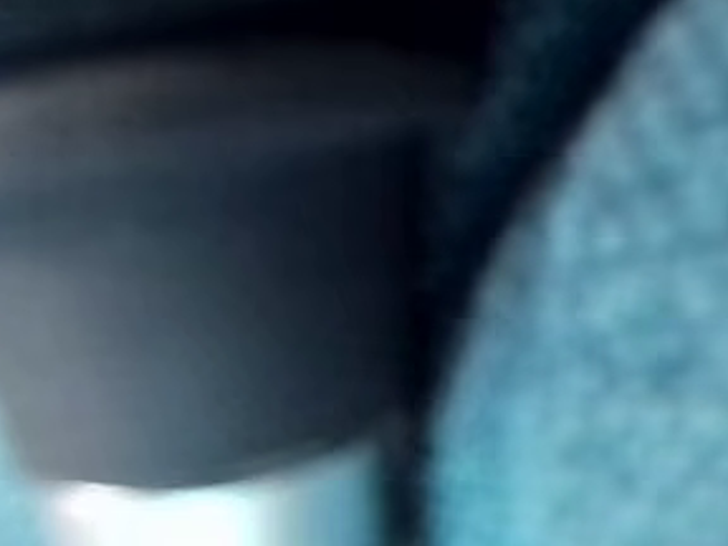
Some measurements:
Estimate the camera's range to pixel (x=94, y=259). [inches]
2.0
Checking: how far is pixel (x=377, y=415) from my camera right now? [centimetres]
6.0
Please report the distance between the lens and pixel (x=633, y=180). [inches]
2.0
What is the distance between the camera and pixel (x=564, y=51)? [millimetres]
61
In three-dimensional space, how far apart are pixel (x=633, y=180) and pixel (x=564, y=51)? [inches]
0.6
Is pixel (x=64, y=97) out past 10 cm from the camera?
No.
